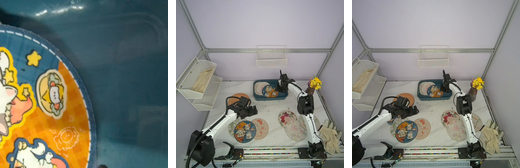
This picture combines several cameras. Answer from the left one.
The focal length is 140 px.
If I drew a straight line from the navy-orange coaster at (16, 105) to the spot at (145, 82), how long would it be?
Approximately 4.1 inches
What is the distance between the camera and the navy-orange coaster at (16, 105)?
Approximately 4.6 inches
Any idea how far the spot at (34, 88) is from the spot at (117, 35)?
Approximately 2.9 inches
